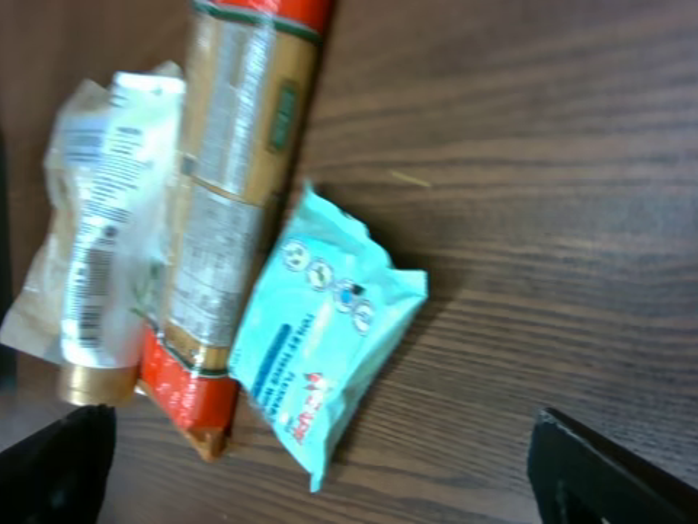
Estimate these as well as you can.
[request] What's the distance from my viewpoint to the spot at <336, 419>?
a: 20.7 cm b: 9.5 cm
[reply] a
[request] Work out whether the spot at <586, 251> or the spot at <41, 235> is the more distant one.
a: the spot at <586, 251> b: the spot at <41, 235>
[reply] b
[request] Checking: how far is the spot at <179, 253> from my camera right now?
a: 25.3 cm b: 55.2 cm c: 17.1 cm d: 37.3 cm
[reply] a
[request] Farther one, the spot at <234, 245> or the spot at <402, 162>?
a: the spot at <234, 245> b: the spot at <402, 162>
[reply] a
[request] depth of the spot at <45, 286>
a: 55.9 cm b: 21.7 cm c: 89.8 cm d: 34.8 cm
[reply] d
